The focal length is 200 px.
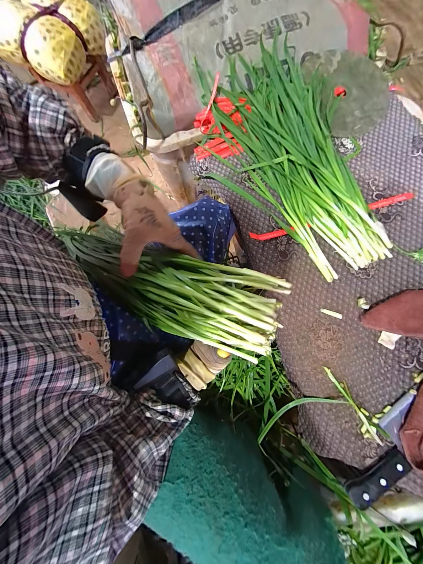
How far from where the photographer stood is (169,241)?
0.286 metres

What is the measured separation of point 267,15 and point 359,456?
2.828 feet

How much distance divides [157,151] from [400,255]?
55.7 cm

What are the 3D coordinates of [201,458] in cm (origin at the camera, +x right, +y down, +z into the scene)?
(-1.5, 26.0, 29.9)

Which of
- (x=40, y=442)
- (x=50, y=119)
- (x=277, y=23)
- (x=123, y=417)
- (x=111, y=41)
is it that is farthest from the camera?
(x=111, y=41)

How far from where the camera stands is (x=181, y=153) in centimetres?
54.4

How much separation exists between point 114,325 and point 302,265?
336 millimetres

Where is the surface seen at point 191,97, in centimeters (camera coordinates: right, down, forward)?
(-4.4, -41.0, 45.0)

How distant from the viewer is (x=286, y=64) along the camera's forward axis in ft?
1.465

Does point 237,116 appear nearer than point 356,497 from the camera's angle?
No

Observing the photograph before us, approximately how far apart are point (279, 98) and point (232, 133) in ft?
0.420

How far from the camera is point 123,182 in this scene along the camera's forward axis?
10.08 inches

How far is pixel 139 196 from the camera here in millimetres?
259

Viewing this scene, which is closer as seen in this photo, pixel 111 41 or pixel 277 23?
pixel 277 23

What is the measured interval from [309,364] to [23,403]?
1.173 ft

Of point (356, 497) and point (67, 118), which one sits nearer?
point (67, 118)

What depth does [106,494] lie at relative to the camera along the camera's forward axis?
0.198 metres

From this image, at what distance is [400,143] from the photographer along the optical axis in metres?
0.416

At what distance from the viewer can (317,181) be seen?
0.372 metres

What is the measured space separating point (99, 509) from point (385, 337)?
43.4 centimetres

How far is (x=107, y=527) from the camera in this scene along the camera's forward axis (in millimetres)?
194

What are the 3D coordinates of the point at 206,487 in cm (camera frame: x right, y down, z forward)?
(-0.7, 27.9, 27.5)

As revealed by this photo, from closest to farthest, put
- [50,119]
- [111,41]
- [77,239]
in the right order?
1. [50,119]
2. [77,239]
3. [111,41]
